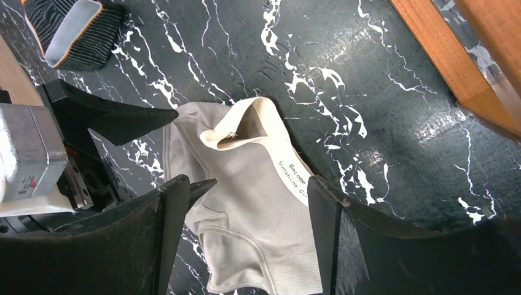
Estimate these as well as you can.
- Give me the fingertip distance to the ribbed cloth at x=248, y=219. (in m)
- approx. 0.207 m
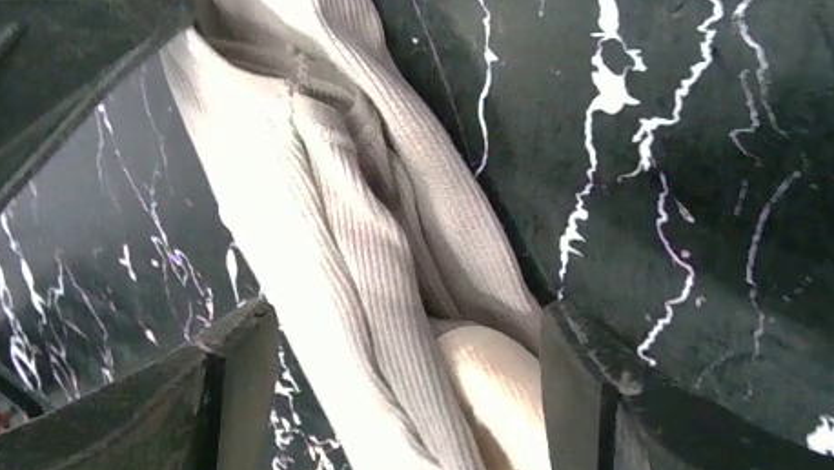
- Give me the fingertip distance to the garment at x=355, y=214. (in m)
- approx. 0.039 m
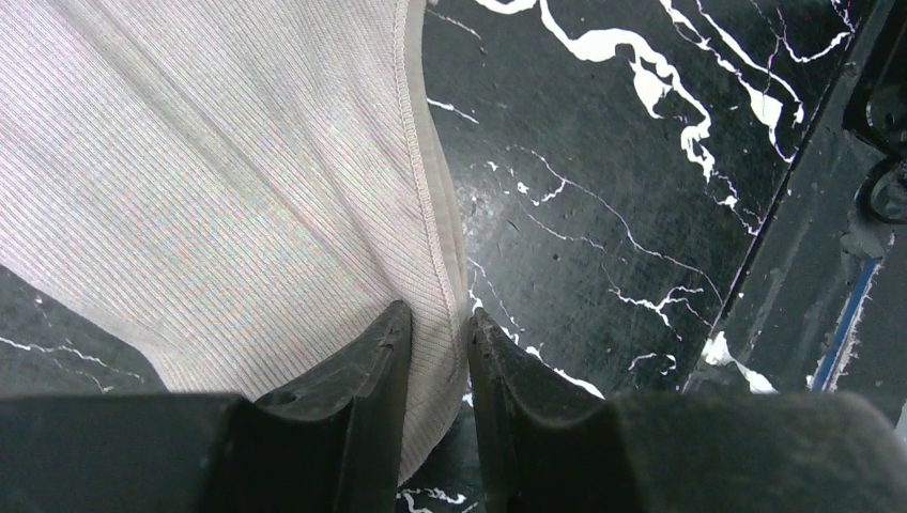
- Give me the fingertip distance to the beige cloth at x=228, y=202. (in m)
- approx. 0.071 m
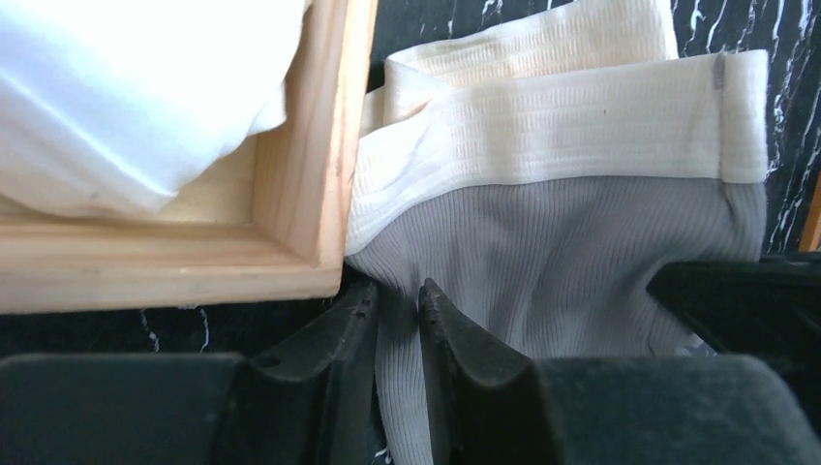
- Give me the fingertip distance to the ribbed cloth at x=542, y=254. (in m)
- approx. 0.055 m
